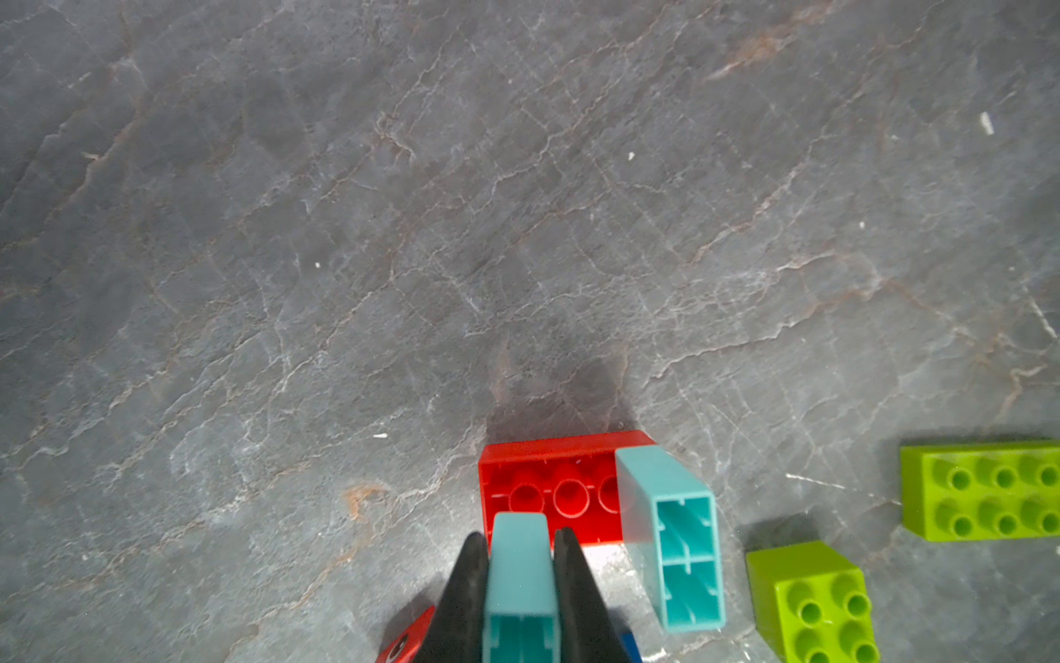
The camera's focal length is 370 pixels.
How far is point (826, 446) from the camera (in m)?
0.151
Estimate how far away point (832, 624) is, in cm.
13.3
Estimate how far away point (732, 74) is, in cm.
15.2
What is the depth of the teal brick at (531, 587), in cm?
7.0
